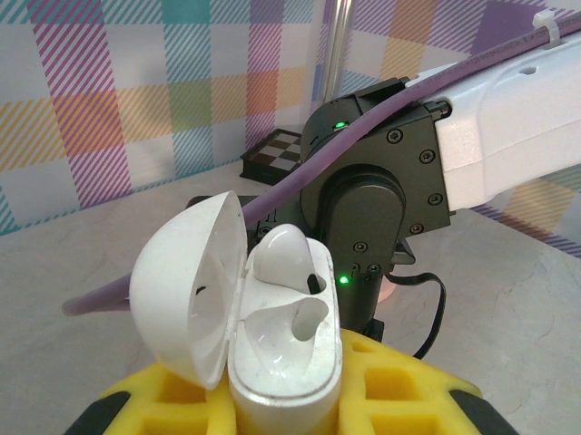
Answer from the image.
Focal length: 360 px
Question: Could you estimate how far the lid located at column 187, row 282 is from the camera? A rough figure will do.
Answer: 2 inches

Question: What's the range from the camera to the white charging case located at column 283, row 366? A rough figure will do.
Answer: 2 inches

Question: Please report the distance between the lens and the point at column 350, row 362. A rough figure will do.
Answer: 3 inches

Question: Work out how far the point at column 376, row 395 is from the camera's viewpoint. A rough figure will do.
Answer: 3 inches

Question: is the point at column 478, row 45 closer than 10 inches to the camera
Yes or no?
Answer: no

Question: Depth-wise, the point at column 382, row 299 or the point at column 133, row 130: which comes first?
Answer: the point at column 382, row 299

